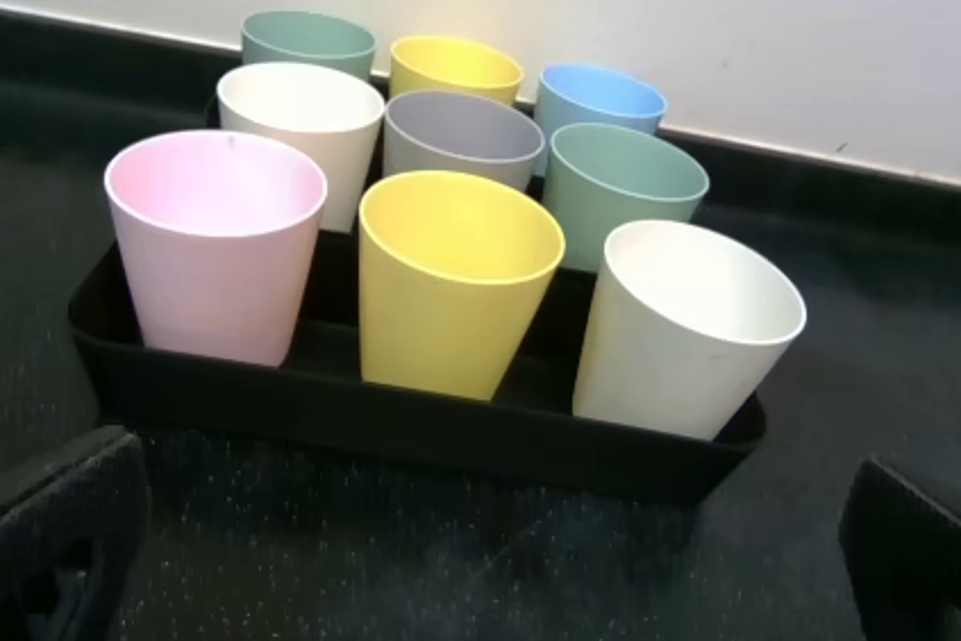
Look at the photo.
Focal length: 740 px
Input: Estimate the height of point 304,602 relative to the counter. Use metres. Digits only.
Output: 0.000
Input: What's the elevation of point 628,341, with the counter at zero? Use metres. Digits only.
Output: 0.073
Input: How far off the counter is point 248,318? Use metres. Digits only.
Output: 0.047
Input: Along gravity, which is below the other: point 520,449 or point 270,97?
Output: point 520,449
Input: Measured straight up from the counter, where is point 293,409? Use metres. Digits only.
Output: 0.022
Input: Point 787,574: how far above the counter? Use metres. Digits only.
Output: 0.000
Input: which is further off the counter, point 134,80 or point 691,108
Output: point 691,108
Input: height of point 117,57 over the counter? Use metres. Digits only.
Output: 0.034
